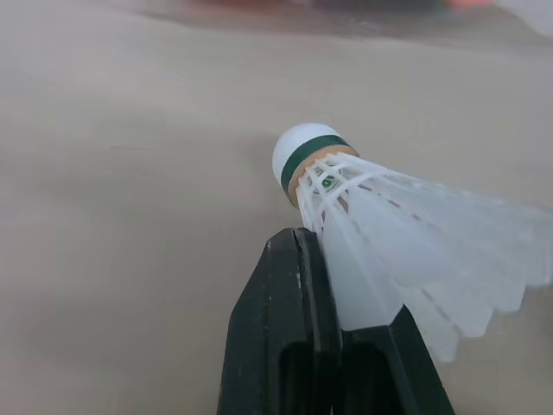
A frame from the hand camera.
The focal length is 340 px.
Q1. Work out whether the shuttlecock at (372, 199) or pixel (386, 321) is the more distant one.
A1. The shuttlecock at (372, 199).

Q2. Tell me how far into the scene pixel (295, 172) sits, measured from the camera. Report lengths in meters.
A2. 0.108 m.

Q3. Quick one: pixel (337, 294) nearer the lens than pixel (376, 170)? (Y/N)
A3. Y.

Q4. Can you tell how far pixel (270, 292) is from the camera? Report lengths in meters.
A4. 0.065 m.

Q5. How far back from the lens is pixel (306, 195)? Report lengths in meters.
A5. 0.100 m.

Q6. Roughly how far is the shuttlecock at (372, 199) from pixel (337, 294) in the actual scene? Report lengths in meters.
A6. 0.034 m.

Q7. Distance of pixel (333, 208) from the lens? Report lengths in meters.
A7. 0.086 m.

